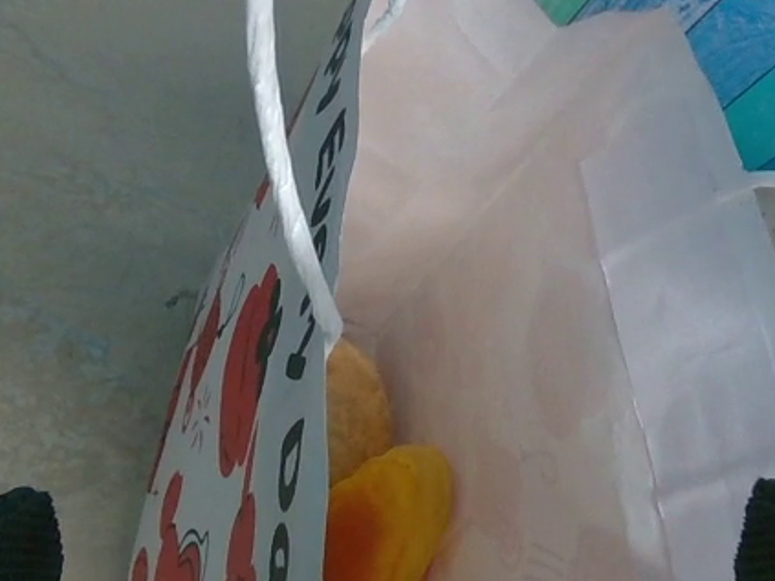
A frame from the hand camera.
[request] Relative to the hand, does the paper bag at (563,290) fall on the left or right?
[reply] right
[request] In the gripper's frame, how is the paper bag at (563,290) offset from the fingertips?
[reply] 2.3 inches right, 1.8 inches down, 5.9 inches forward.
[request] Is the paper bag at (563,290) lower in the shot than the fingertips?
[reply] No.
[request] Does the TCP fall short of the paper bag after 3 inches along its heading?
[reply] Yes.
